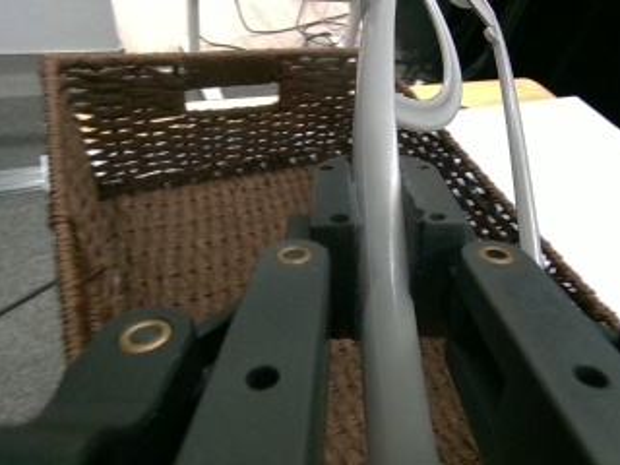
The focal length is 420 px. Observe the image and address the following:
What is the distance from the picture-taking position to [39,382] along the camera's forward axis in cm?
92.3

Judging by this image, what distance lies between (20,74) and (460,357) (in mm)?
1842

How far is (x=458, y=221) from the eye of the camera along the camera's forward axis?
85 millimetres

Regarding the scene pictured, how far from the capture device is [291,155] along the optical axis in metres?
0.44

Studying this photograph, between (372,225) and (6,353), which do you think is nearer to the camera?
(372,225)

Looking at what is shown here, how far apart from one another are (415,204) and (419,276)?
1.6 cm

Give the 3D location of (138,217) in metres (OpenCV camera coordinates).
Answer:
(-0.140, -0.012, 0.356)

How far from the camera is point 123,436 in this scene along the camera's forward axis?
0.164 ft

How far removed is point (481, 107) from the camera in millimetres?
658

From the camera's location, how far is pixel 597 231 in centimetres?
46.2

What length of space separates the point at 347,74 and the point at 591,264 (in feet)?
1.06

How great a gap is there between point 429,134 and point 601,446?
0.31 metres

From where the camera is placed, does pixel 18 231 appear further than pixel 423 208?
Yes

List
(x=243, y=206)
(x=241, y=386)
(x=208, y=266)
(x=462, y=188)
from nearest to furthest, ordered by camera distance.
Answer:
(x=241, y=386), (x=462, y=188), (x=208, y=266), (x=243, y=206)

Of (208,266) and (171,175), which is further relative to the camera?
(171,175)

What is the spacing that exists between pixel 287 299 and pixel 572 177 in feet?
1.95

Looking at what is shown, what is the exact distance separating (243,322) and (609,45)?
66.70 inches

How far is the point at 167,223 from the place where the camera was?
35.7 cm

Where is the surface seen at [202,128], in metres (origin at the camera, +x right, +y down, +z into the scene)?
(-0.092, -0.090, 0.373)

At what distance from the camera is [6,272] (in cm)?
108.7

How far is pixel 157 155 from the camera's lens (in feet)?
1.23

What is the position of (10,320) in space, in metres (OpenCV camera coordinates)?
(-0.676, 0.200, 1.005)

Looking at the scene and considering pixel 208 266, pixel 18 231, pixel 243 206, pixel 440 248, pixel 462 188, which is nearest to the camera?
pixel 440 248
